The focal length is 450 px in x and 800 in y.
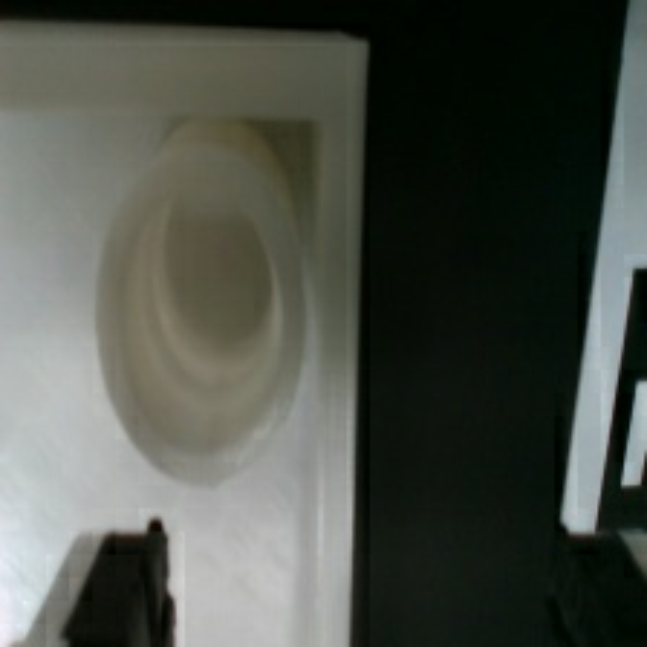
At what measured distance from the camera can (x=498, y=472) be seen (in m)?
0.123

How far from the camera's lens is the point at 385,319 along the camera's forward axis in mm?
110

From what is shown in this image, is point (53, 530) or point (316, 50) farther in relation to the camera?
point (53, 530)

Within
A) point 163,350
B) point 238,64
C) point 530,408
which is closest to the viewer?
point 238,64

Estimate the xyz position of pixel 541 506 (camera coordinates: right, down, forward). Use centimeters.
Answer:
(5.9, 2.9, 12.7)

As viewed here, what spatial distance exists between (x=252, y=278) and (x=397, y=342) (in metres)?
0.036

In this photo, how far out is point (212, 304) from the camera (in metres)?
0.102

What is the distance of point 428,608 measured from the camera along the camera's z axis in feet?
0.421

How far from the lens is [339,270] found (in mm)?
84

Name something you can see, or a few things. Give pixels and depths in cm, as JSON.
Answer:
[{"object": "round corner socket", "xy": [203, 290], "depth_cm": 10.1}]

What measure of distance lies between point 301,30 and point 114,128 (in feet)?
0.131

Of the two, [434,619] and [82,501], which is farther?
[434,619]

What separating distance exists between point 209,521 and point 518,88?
93 millimetres

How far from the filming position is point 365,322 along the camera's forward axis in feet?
0.359

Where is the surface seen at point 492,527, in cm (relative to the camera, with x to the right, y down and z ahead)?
(4.5, 3.2, 12.6)

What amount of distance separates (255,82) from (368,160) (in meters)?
0.035

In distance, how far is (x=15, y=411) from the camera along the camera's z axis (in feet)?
0.334

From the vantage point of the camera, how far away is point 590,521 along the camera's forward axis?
130 millimetres
